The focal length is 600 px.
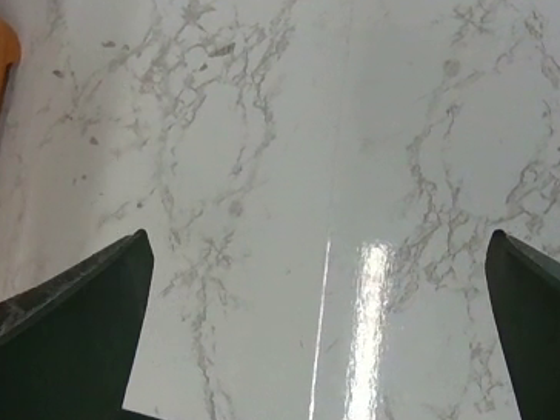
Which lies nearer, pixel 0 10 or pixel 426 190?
pixel 426 190

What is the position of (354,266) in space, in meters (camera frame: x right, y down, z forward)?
(0.053, 0.040, 0.427)

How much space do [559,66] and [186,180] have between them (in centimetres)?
29.6

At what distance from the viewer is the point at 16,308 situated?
0.10 meters

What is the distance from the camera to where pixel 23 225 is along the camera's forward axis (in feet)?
1.90

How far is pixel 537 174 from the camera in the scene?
37.6cm

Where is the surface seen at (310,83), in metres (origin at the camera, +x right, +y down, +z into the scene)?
(0.024, -0.098, 0.460)

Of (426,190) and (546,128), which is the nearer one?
(546,128)

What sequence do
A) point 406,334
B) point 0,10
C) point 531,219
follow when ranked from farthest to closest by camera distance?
point 0,10 > point 406,334 > point 531,219

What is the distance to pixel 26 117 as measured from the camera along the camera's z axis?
0.60 meters

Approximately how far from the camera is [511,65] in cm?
39.1

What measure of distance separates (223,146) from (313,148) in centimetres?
7.9

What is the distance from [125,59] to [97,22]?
0.06m

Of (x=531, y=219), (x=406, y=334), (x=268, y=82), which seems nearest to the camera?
(x=531, y=219)

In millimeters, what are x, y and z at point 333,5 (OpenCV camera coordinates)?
(42, -160, 458)

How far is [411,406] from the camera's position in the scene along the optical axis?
398mm

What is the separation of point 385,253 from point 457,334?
7.2 centimetres

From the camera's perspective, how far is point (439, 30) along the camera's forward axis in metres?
0.42

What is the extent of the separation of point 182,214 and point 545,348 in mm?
410

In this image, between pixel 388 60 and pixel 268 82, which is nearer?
pixel 388 60

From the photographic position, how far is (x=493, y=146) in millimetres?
391

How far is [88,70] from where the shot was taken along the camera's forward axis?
568 mm

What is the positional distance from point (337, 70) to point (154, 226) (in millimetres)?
199
